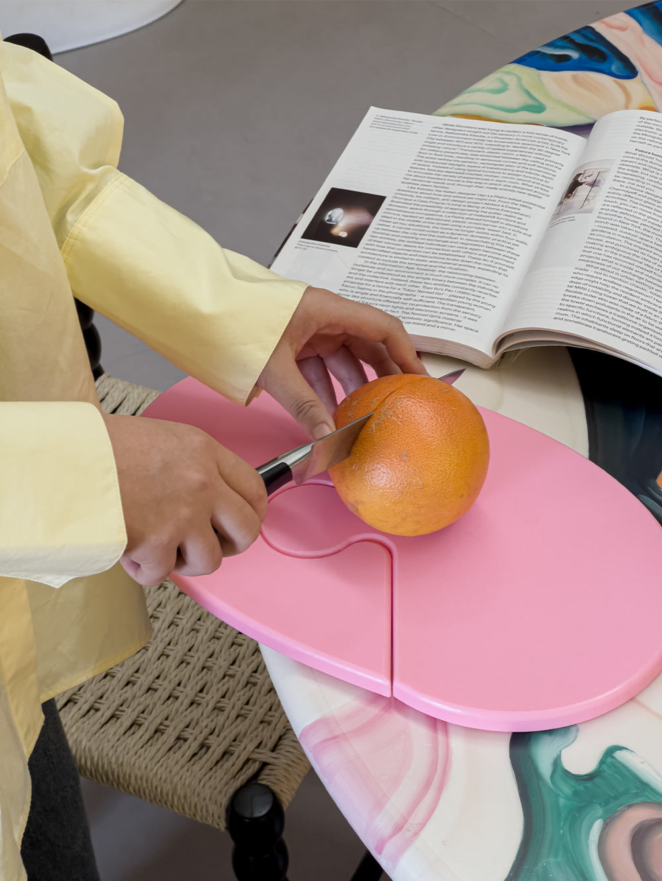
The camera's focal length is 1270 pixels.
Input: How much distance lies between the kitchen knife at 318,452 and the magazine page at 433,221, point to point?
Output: 325 millimetres
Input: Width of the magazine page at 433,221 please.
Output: 211 millimetres
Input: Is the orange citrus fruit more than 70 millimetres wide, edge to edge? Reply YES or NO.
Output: YES
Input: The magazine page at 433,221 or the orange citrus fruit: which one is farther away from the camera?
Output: the magazine page
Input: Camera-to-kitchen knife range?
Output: 729 millimetres
